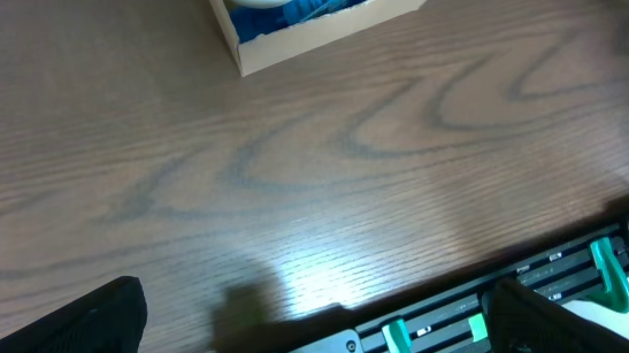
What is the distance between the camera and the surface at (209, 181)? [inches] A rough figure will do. 14 inches
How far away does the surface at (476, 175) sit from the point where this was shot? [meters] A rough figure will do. 0.39 meters
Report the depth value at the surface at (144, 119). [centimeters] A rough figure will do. 34 centimeters
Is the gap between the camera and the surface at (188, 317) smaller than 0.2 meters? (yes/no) no
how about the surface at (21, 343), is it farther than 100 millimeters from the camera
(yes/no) no
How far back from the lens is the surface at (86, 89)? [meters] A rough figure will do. 0.34 meters
